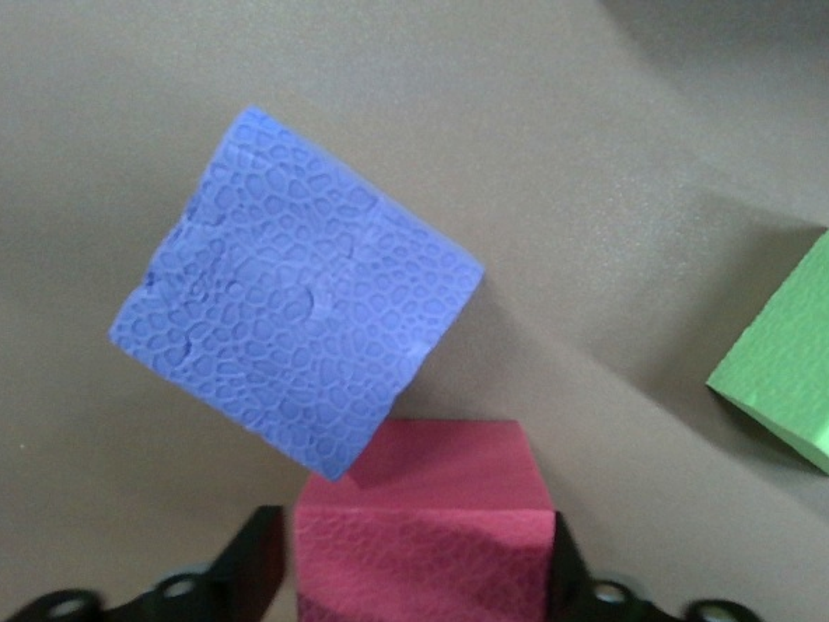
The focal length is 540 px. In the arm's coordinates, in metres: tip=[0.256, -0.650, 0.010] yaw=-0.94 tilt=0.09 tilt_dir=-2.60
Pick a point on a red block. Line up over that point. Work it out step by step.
Red block: at (419, 554)
Spot straight below the gripper: (410, 547)
Offset right in the image: about 0.005 m
Offset up in the image: about 0.021 m
Image right, in the arm's axes = (cos(yaw), sin(yaw)) = (cos(-0.94), sin(-0.94)) = (0.590, -0.808)
Image up, in the arm's axes = (-sin(yaw), cos(yaw)) = (0.808, 0.590)
Move = offset right * image right + offset up * image up = 0.005 * (0.590, -0.808) + 0.021 * (0.808, 0.590) = (0.020, 0.008) m
Goal = tip + move = (0.256, -0.650) + (0.020, 0.008) = (0.276, -0.642) m
Distance to move = sqrt(0.020^2 + 0.008^2) = 0.022 m
Lined up to begin with (within 0.02 m)? 0.022 >= 0.02, so no
